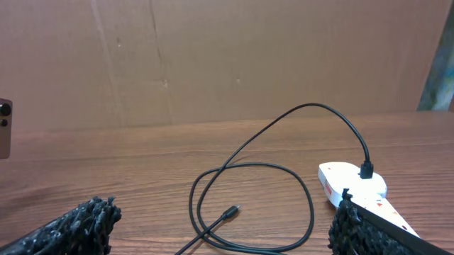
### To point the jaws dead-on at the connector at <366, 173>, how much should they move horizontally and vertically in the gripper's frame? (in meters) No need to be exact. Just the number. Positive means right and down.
[0.18, 0.10]

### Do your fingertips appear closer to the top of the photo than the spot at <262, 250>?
yes

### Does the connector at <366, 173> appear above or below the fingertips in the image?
above

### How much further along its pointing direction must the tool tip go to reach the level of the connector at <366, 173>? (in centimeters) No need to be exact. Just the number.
16

